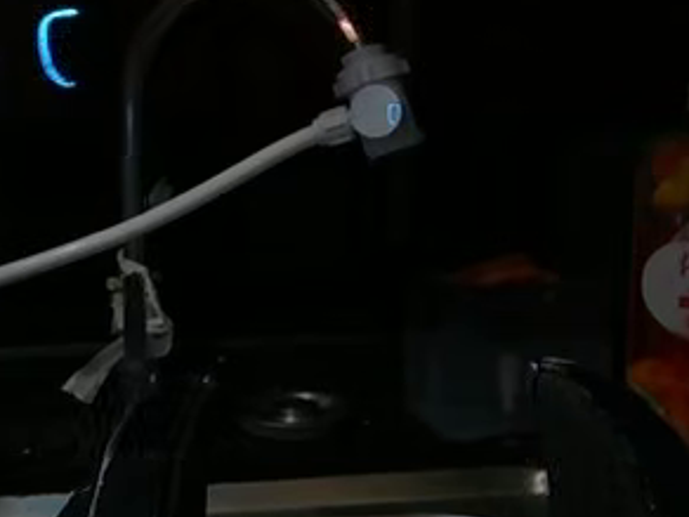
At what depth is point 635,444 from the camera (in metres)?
0.085

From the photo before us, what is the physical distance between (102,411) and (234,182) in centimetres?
22.2

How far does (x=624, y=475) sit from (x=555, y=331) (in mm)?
591

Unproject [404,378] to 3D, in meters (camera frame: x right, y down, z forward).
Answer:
(0.043, 0.086, 0.696)

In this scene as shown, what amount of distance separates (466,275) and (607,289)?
0.097m

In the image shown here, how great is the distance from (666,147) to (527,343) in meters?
0.162

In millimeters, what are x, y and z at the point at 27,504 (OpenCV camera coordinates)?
(-198, 152, 589)

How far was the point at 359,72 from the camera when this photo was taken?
54.3 cm

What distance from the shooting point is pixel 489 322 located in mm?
651

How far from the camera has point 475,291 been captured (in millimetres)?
646

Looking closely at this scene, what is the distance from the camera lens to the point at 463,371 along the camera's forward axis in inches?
25.95

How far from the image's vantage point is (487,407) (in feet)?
2.179

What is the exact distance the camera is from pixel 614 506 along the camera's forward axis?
84 millimetres

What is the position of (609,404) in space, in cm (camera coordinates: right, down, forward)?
(2.5, 1.4, 9.3)

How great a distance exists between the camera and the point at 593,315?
663 mm

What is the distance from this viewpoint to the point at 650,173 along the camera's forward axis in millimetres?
585
